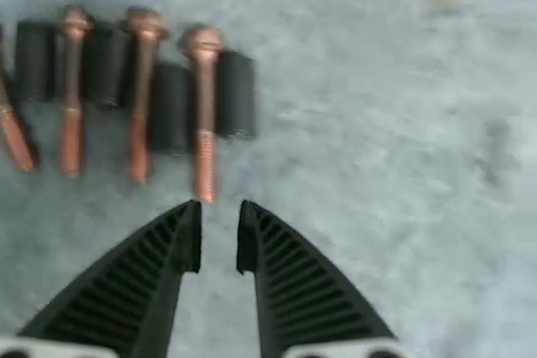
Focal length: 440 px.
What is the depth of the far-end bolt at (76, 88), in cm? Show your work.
True size ≈ 7.6 cm
Opposite edges: (76, 6), (76, 176)
Apparent size = 176 - 6 = 170 px
Distance = focal length * true size / apparent size = 440 * 7.6 / 170 = 19.7 cm
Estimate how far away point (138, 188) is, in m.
0.200
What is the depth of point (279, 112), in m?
0.200
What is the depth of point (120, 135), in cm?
20.4
